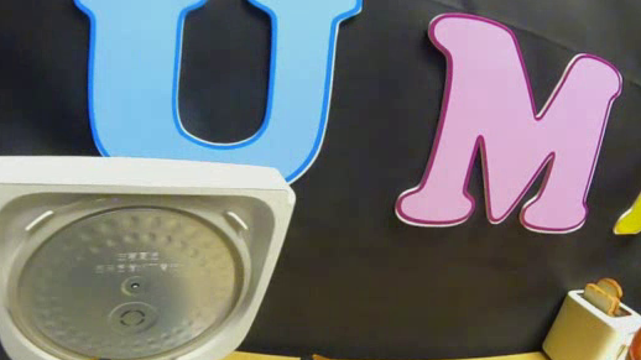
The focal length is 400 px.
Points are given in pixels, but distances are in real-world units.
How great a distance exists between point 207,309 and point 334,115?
0.909 ft

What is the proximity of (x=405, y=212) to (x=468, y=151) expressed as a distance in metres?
0.12

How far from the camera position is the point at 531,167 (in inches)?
19.67

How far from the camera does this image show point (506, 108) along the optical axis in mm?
464

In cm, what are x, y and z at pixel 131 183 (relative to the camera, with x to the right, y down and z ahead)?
(-11.8, 0.2, 22.9)

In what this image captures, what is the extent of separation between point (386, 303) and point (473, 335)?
0.22m

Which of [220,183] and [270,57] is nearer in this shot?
[220,183]

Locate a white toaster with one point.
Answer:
(587, 337)

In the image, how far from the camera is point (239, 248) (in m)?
0.31

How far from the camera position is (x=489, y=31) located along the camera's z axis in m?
0.43

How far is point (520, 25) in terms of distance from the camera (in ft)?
1.42

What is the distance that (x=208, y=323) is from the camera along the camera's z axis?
0.34 m

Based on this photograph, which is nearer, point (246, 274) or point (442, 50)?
point (246, 274)

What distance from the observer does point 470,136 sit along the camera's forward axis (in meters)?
0.48

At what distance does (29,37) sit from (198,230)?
14.41 inches

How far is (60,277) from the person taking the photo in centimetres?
23.2

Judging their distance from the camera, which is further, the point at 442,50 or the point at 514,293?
the point at 514,293

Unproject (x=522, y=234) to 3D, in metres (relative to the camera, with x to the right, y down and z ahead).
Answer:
(0.317, 0.088, 0.550)
